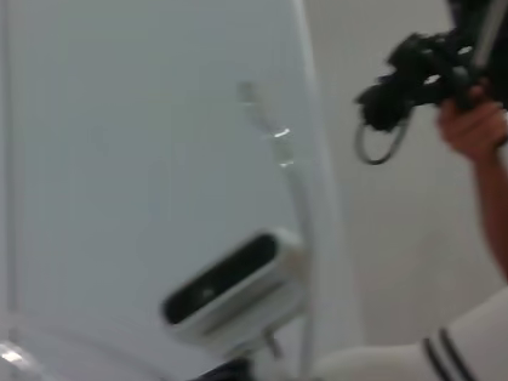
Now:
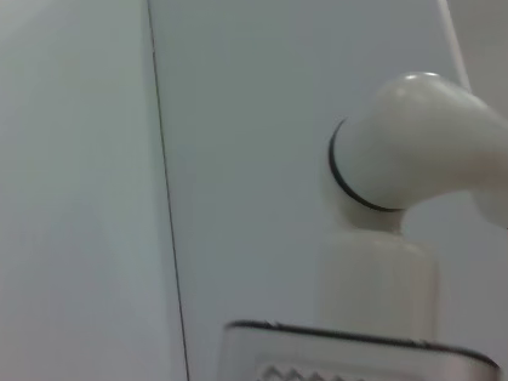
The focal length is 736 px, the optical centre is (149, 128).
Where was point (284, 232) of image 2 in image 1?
[131, 215]
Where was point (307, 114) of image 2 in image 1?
[161, 95]
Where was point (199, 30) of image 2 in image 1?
[55, 1]
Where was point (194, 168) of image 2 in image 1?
[42, 145]
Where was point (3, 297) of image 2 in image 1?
out of view
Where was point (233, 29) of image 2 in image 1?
[91, 3]
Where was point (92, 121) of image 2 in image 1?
out of view
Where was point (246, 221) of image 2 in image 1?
[94, 203]
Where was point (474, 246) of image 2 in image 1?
[313, 233]
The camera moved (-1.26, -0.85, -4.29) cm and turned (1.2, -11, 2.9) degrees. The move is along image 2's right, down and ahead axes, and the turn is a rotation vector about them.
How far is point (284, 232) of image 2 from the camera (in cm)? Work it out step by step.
In image 1: (131, 215)
Lens distortion: small
With the camera's turn undone = (131, 215) rotated by (-1.2, 11, -2.9) degrees = (279, 229)
Parallax in x = 279 - 284 = -5 px, too small to triangulate
Estimated depth ≈ 87.9 cm
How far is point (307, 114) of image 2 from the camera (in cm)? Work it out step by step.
In image 1: (161, 95)
Lens distortion: small
With the camera's turn undone = (161, 95) rotated by (-1.2, 11, -2.9) degrees = (303, 106)
Parallax in y = 106 - 114 = -8 px, too small to triangulate
Estimated depth ≈ 90.4 cm
